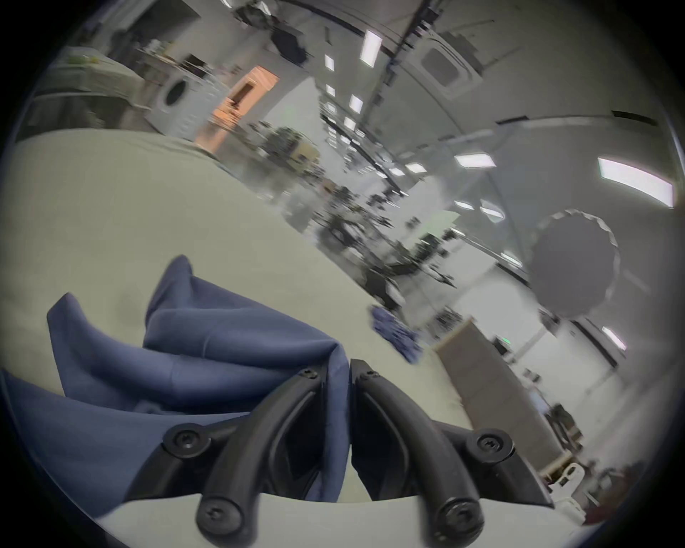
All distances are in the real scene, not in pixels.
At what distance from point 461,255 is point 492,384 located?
286.0cm

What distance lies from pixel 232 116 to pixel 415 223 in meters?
6.652

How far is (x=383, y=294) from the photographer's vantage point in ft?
8.794

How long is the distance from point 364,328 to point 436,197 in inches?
247.92

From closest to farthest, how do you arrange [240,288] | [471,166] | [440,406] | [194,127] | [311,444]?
1. [311,444]
2. [240,288]
3. [440,406]
4. [194,127]
5. [471,166]

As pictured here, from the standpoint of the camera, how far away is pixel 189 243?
31.4 cm

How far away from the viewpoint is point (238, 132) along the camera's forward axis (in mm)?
4590

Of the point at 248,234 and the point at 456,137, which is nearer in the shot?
the point at 248,234

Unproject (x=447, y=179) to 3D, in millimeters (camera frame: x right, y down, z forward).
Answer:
(3370, -3084, 5518)

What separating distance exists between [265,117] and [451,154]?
5.961 metres

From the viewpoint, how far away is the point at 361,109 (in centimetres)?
539.9

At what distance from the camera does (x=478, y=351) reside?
102.6 cm

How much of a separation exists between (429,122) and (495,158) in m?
2.290

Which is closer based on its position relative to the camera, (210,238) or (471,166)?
(210,238)

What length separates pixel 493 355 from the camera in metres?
0.923

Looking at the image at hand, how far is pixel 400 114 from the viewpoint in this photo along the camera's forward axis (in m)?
5.024

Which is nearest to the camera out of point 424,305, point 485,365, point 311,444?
point 311,444

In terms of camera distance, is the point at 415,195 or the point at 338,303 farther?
the point at 415,195

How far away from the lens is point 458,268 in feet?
9.970

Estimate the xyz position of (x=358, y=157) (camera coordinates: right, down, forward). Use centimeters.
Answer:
(54.6, -421.7, 644.5)

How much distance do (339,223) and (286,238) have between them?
338.9cm

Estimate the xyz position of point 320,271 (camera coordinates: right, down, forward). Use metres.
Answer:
(-0.083, -0.013, 0.758)

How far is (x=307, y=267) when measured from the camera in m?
0.687
